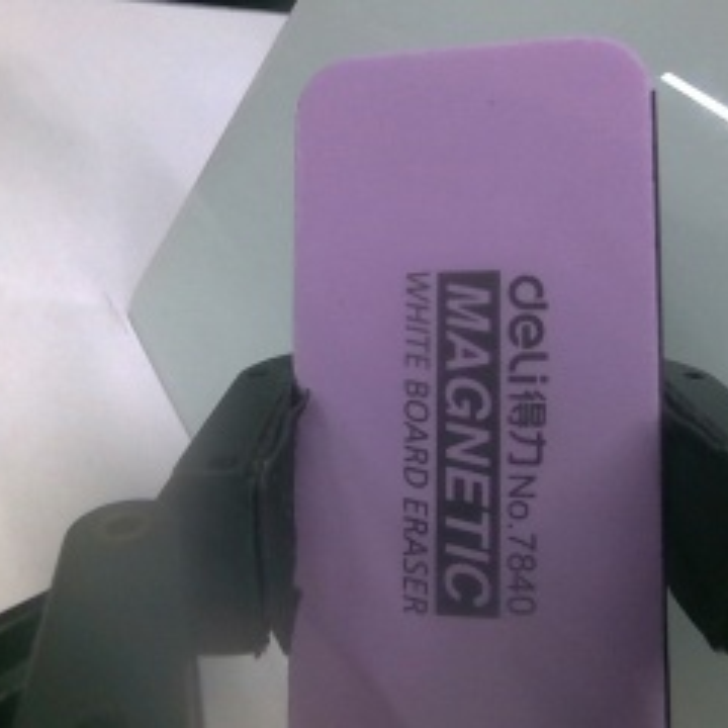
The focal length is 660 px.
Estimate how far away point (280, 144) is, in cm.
19.7
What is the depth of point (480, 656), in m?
0.083
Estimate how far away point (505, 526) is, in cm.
8.4
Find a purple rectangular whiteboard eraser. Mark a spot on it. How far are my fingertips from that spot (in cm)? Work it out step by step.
Where the fingertips would meet: pixel (460, 401), depth: about 11.2 cm
Purple rectangular whiteboard eraser: pixel (477, 577), depth: about 8.4 cm
Forward = object depth - fingertip depth = 8.4 - 11.2 = -2.8 cm
Right of the fingertips: about 0.0 cm
Down from the fingertips: about 2.1 cm
Distance = sqrt(forward^2 + right^2 + down^2) = sqrt((-2.8)^2 + 0.0^2 + 2.1^2) = 3.5 cm
